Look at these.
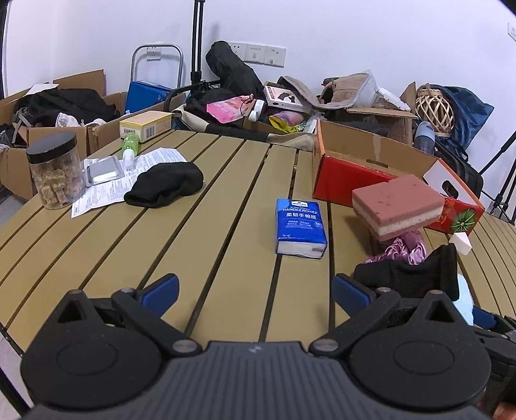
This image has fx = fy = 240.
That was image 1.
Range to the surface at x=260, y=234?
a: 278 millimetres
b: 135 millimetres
a: 278 millimetres

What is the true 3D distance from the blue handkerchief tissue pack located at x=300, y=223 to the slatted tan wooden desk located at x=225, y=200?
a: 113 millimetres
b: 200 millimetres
a: 113 millimetres

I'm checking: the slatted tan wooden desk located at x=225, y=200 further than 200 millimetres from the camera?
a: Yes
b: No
a: Yes

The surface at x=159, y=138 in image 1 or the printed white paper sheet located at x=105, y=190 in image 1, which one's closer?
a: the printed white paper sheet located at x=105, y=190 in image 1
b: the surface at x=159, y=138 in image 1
a: the printed white paper sheet located at x=105, y=190 in image 1

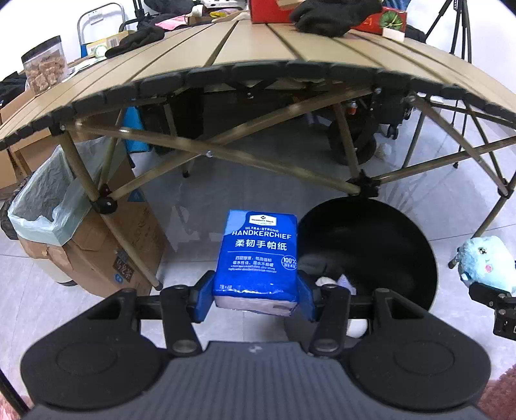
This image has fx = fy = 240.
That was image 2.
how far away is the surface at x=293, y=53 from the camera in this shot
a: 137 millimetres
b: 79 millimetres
a: 137 millimetres

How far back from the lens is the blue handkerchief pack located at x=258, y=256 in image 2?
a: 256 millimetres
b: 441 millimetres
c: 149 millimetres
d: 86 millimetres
c: 149 millimetres

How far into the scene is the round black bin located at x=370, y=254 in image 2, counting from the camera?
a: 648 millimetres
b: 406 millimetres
b: 406 millimetres

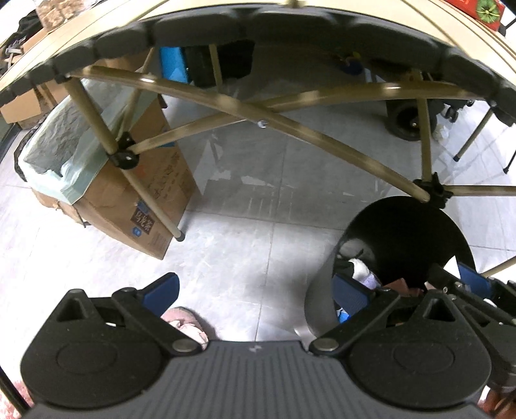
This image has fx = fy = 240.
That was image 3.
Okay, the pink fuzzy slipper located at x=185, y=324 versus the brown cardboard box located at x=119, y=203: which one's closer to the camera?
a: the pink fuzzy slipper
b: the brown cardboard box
b: the brown cardboard box

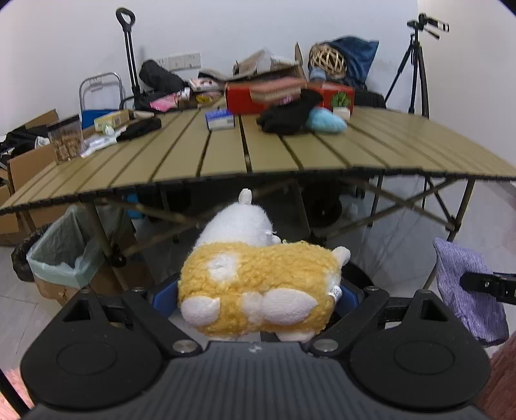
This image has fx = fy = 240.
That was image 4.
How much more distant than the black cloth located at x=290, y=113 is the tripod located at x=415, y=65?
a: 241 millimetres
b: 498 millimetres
b: 498 millimetres

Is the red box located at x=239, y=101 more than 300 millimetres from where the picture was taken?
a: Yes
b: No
a: Yes

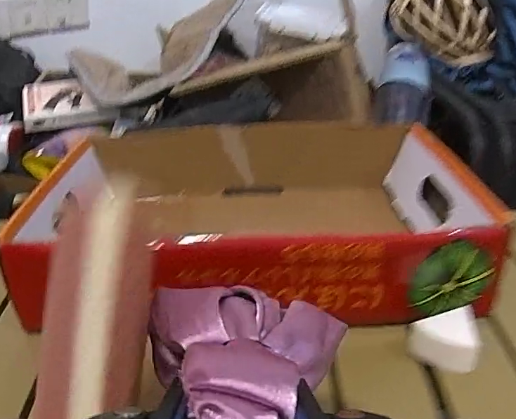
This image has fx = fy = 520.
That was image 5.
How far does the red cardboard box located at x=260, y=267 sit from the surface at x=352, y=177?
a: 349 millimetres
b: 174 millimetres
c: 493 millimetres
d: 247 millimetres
d: 247 millimetres

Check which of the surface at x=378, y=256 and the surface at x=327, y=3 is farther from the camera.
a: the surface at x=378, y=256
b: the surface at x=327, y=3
b: the surface at x=327, y=3

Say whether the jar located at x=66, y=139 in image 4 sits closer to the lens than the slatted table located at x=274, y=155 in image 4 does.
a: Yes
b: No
b: No

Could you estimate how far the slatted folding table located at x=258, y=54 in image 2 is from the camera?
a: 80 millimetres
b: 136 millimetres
b: 136 millimetres

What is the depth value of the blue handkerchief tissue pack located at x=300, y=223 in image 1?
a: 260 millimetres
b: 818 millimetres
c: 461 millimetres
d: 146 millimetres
a: 260 millimetres

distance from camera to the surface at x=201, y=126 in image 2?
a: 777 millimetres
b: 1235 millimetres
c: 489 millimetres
a: 777 millimetres

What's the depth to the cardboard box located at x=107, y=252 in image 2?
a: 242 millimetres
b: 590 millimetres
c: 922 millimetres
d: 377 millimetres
d: 377 millimetres

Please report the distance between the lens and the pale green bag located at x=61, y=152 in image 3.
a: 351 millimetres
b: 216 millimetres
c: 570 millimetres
a: 351 millimetres

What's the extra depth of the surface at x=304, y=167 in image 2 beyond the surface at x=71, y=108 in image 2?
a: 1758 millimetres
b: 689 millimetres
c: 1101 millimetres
b: 689 millimetres

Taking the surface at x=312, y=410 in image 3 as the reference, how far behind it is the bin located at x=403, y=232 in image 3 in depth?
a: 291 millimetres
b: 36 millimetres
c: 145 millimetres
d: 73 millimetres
a: 291 millimetres

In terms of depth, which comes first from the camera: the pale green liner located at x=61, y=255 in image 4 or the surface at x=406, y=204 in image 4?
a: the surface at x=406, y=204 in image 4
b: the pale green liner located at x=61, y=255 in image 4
a: the surface at x=406, y=204 in image 4

